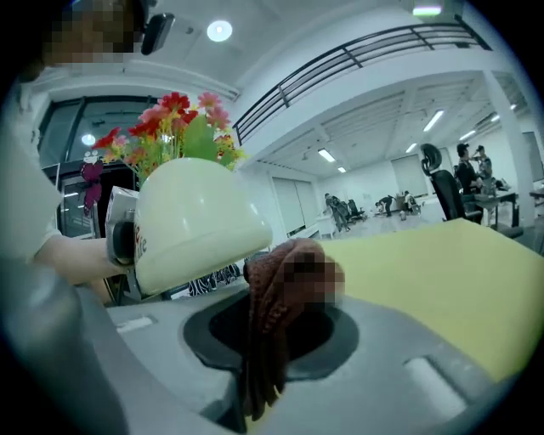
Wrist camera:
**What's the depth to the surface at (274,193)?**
Roughly 398.8 cm from the viewpoint.

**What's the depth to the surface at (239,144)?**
Roughly 308.6 cm from the viewpoint.

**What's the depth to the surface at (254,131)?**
Roughly 270.5 cm from the viewpoint.

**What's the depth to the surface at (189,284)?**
Roughly 181.5 cm from the viewpoint.

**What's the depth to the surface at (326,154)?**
Roughly 306.3 cm from the viewpoint.

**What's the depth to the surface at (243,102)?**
Roughly 277.9 cm from the viewpoint.

